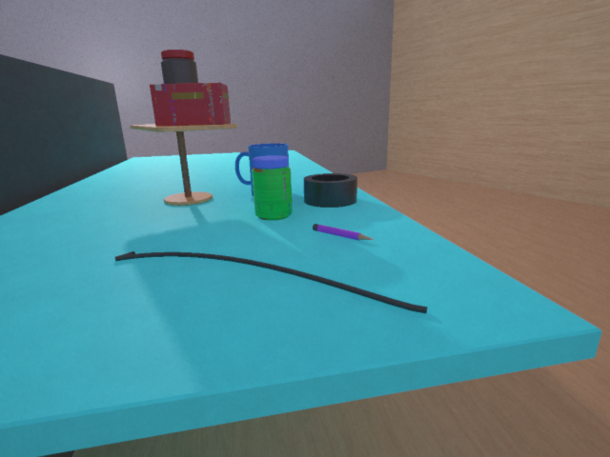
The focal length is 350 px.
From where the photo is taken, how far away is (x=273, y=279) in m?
0.39

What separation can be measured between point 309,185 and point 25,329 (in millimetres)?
482

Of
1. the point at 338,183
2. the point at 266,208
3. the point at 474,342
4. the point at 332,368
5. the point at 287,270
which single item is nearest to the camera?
the point at 332,368

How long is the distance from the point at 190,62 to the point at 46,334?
0.57 metres

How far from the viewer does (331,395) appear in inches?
10.00

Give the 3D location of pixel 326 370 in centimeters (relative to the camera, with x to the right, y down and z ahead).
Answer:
(1.5, 10.1, 25.0)

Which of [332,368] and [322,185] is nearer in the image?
[332,368]

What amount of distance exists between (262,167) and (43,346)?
1.233 feet

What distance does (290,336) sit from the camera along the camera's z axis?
0.29 m

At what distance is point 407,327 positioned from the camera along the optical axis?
0.972 ft

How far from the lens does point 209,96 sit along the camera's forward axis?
612 millimetres

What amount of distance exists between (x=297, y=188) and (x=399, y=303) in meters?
0.56

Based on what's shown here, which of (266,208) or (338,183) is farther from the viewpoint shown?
(338,183)

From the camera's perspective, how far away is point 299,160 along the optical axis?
4.435 ft

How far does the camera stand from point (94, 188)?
0.92 meters

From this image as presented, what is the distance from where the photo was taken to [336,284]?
363 mm

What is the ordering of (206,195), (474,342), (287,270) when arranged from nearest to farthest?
(474,342) → (287,270) → (206,195)

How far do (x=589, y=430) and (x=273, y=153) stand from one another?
43.64 inches

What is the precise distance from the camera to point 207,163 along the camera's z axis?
1344 mm

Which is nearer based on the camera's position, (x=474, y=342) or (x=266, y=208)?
(x=474, y=342)

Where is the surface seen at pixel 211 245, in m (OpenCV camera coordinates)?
(-0.132, 0.023, 0.497)

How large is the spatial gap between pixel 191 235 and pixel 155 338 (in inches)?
10.43

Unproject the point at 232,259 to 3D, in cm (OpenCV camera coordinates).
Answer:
(-9.0, 3.8, 43.5)
